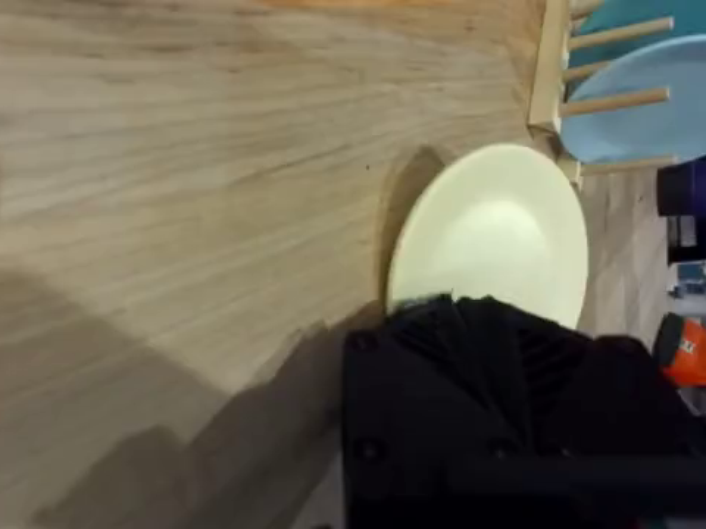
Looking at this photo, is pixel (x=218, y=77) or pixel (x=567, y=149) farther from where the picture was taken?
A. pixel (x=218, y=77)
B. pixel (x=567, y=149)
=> B
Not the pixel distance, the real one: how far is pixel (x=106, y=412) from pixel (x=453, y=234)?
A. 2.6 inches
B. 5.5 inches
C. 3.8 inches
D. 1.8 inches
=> B
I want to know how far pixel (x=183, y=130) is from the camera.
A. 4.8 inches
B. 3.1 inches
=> A
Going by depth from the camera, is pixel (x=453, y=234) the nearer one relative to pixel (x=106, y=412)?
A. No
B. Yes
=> A
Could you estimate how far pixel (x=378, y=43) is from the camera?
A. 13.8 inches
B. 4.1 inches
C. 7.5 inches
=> C
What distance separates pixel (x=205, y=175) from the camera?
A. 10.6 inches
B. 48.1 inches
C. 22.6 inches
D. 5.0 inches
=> D
